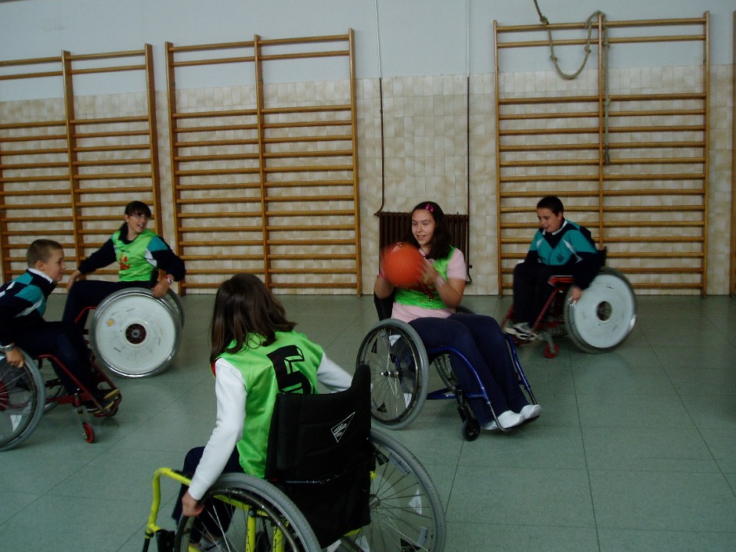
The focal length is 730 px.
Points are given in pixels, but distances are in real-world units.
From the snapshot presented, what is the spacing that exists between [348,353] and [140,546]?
90.9 inches

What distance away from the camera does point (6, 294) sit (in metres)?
3.02

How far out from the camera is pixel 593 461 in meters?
2.70

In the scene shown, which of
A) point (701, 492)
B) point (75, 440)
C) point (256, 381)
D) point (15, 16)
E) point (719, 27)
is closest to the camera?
point (256, 381)

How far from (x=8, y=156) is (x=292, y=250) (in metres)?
2.95

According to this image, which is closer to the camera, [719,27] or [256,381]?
[256,381]

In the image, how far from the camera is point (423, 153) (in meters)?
6.20

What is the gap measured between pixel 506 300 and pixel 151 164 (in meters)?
3.35

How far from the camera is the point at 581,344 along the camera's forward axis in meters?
4.18

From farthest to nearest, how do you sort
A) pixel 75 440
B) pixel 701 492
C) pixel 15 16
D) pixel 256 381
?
pixel 15 16, pixel 75 440, pixel 701 492, pixel 256 381

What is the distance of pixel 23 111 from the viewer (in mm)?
6913

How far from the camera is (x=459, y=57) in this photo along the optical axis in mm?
6068

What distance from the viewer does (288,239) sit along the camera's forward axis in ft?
21.2

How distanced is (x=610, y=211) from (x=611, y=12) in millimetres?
1559

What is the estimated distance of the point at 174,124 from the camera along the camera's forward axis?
658cm

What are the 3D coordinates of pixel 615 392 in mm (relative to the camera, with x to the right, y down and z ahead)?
(1194, 564, 3521)

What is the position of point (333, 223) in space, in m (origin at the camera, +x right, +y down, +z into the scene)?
(-0.31, -0.46, 6.42)

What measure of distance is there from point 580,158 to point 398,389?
355 centimetres

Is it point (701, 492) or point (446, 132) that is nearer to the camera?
point (701, 492)

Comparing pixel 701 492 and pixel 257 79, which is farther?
pixel 257 79

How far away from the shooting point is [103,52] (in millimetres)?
6573

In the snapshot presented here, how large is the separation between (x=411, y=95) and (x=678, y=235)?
8.08 ft

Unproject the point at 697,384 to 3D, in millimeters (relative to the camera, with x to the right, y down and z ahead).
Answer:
(1623, 536, 3586)
